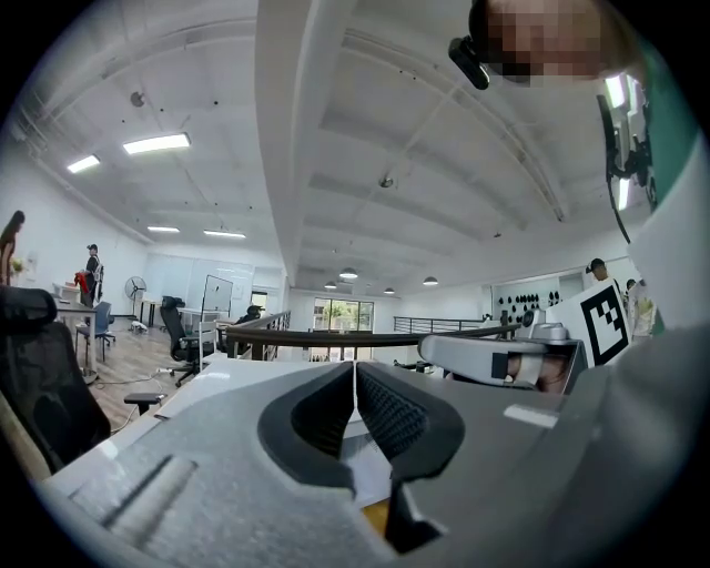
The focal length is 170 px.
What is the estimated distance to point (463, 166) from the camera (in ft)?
7.075

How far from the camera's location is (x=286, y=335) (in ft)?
2.975

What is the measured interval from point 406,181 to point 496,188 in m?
1.841

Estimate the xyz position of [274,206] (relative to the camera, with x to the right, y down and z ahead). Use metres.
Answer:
(-0.863, -0.789, 1.608)

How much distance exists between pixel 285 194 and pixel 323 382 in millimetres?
1771

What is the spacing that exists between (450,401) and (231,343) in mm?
1165

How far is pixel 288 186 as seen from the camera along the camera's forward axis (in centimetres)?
135.2

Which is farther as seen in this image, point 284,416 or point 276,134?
point 276,134

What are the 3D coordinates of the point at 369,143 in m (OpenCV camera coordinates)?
(0.211, -1.948, 1.983)

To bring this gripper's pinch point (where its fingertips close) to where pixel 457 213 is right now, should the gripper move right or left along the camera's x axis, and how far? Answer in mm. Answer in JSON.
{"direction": "right", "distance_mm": 2331}

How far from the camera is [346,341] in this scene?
0.927m

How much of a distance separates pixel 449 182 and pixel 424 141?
3.383 ft

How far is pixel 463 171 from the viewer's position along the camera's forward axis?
2243 mm

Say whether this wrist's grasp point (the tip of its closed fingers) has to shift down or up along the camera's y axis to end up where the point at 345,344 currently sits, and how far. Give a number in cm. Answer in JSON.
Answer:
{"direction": "down", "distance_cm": 31.7}

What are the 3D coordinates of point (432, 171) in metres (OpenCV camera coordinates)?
(1.284, -1.822, 2.357)

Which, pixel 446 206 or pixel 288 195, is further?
pixel 446 206

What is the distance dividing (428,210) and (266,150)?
3356mm

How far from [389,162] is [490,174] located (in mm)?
1842

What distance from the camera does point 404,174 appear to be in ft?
8.185

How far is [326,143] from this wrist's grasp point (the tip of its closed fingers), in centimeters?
281.7

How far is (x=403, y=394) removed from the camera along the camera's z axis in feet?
0.214

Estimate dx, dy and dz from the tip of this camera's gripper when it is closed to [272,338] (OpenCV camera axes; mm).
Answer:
(-488, 288, 773)

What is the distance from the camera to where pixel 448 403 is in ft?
0.174

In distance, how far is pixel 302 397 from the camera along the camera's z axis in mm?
63

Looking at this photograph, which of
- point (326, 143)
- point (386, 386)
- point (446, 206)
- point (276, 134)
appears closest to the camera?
point (386, 386)

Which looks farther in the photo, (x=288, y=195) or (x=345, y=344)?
(x=288, y=195)

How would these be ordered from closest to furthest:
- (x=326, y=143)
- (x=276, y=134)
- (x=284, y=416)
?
1. (x=284, y=416)
2. (x=276, y=134)
3. (x=326, y=143)
